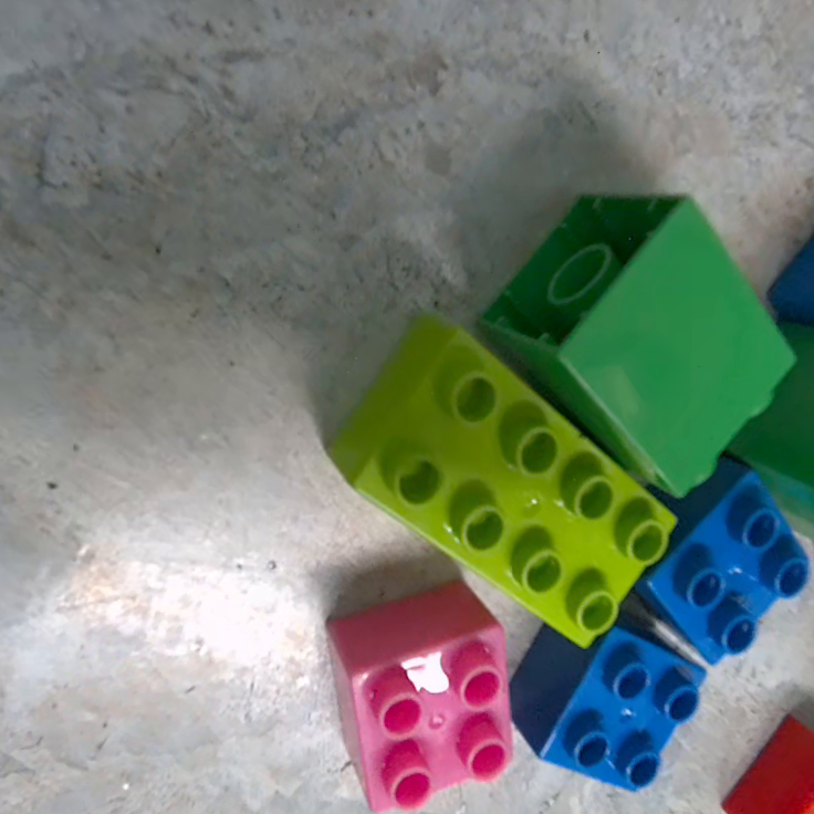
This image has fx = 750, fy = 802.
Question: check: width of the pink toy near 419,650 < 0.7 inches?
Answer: no

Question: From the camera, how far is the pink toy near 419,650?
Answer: 5.4 inches

